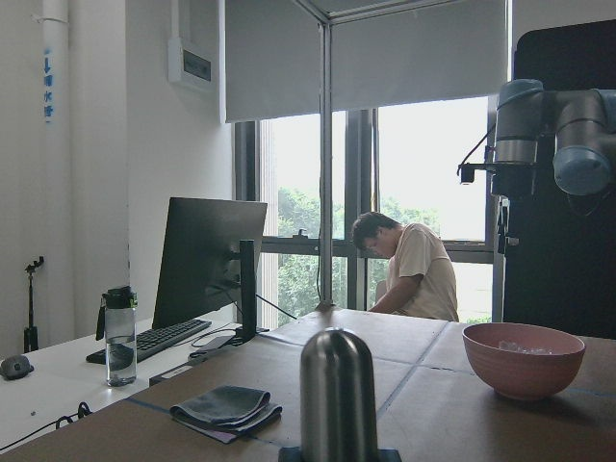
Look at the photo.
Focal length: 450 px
Is it more than 5000 mm from the camera to the spot at <172, 88>? nope
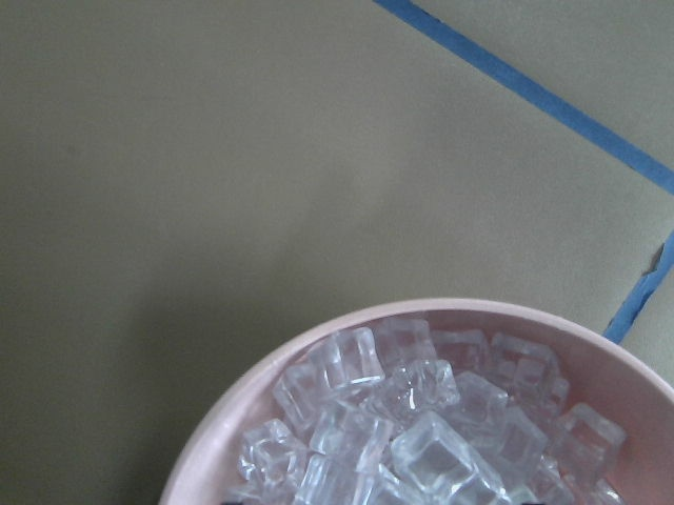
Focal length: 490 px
Is it more than 200 mm from the camera to the spot at <318, 53>? yep
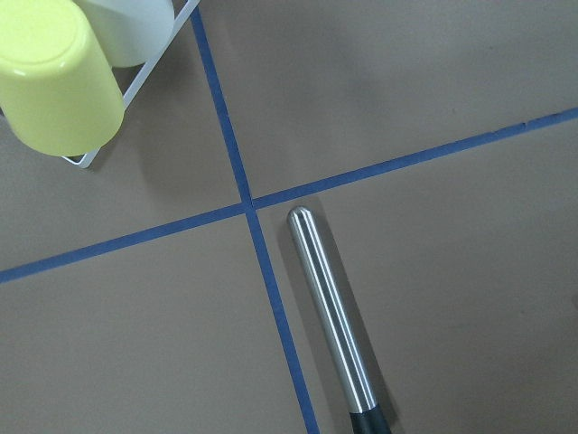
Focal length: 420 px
Is it more than 600 mm from the camera to the spot at <501, 221>? nope
